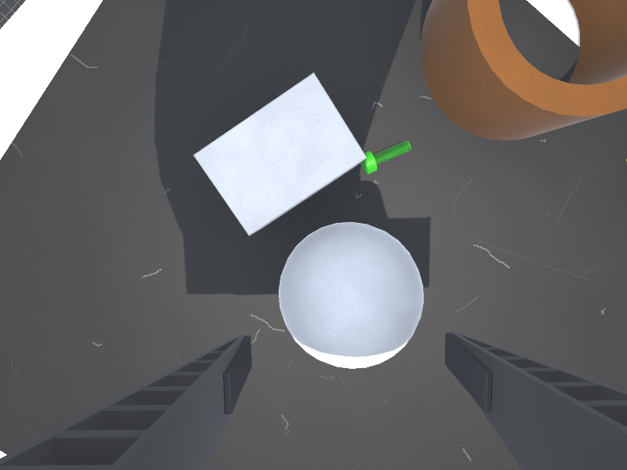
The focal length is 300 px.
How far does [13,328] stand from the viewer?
0.177m

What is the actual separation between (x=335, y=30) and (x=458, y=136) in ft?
0.291

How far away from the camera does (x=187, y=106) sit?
16.5 centimetres

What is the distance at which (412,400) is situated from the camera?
7.32 inches

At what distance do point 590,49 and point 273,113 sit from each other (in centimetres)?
17.2

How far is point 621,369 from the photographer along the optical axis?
186 millimetres

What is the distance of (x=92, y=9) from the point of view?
160 mm

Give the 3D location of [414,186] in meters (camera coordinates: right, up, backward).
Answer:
(0.057, 0.028, -0.172)

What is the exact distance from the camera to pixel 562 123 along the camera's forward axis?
13.2cm

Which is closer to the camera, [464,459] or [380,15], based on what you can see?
[380,15]

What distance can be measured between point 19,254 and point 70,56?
114mm

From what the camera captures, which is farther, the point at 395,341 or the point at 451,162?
the point at 451,162

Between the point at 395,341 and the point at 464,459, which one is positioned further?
the point at 464,459

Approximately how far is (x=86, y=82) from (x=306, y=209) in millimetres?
137

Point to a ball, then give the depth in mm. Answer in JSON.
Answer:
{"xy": [351, 295], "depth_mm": 110}

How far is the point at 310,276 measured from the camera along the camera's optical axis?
118mm

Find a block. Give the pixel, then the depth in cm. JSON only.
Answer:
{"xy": [280, 155], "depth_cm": 13.1}

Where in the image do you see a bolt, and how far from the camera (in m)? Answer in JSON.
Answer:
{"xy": [383, 157], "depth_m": 0.162}

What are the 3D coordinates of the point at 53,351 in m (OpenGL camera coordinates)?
(-0.154, -0.069, -0.178)

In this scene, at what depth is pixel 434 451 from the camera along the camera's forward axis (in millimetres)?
190
